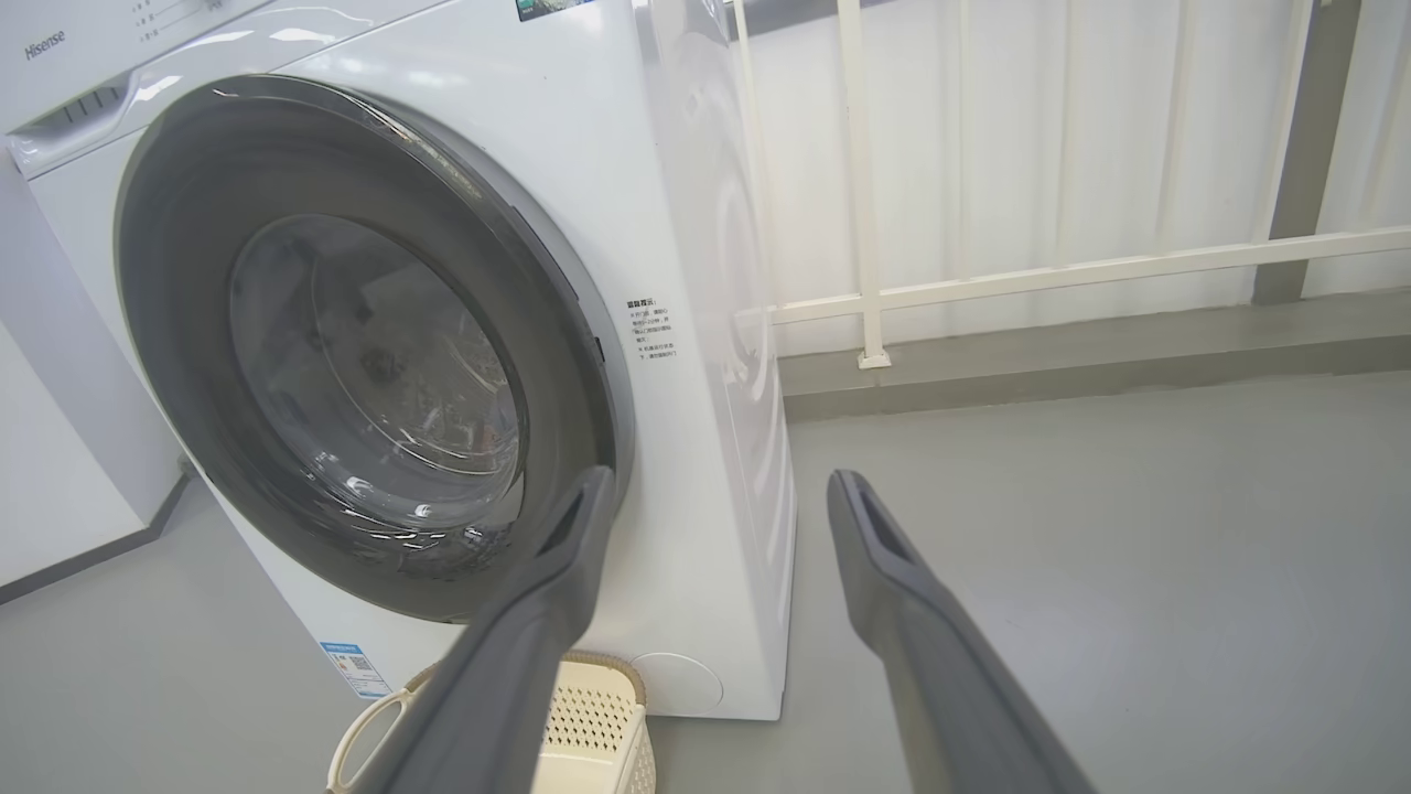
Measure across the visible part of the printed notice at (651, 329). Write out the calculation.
Actual span ≈ 4.5 cm
Edge pixels: (647, 297), (656, 358)
Apparent span = √((656 − 647)² + (358 − 297)²) = 62 px
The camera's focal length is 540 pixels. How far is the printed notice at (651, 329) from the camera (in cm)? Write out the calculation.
Depth = focal length × actual span ÷ apparent span = 540 × 4.5 ÷ 62 = 39.2 cm
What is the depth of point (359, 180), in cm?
35.4
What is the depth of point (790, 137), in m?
1.043
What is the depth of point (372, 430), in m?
0.547
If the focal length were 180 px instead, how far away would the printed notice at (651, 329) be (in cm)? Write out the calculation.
Depth = focal length × actual span ÷ apparent span = 180 × 4.5 ÷ 62 = 13.1 cm
